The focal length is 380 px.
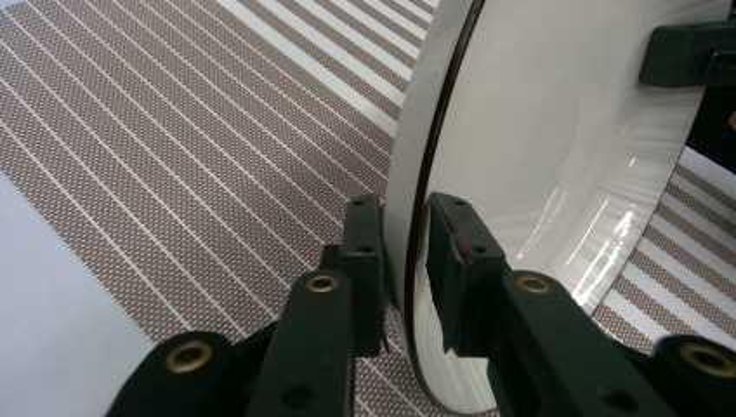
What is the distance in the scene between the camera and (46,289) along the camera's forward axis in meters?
0.145

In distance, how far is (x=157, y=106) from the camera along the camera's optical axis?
197 millimetres

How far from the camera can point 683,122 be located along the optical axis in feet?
0.630

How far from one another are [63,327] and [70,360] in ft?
0.043

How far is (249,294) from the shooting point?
0.157 metres

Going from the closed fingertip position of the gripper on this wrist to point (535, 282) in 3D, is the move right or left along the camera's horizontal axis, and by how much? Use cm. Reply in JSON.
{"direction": "right", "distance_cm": 2.2}

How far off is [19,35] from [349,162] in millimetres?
194

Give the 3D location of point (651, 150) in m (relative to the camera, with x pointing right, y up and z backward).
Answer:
(0.149, 0.031, -0.196)

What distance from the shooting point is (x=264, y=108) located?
21.0 cm

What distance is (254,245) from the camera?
0.168 m

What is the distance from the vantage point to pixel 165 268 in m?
0.156

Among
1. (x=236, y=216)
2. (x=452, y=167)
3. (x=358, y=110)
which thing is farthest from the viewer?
(x=358, y=110)

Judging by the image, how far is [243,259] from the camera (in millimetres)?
164

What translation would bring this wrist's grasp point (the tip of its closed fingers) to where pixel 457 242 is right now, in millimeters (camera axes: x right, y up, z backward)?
(9, 1, 36)

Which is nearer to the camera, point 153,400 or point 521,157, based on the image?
point 153,400

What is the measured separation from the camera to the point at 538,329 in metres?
0.058

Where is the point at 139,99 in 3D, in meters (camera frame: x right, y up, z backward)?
(-0.121, 0.058, -0.198)

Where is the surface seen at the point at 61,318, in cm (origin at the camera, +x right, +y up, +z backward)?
(-11.6, -4.1, -14.1)

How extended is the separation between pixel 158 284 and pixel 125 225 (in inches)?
1.28

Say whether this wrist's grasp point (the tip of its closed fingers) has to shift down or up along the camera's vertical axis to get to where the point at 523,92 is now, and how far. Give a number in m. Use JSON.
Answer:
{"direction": "up", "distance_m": 0.051}

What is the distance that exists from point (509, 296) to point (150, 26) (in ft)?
0.842

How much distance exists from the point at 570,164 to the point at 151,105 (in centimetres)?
21.8

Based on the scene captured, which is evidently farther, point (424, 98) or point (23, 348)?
point (23, 348)

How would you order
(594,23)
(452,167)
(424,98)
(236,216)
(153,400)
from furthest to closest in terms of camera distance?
(236,216) → (594,23) → (452,167) → (424,98) → (153,400)

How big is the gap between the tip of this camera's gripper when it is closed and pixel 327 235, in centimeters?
7.0

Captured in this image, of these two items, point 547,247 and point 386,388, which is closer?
point 386,388

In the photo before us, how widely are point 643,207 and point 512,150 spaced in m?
0.098
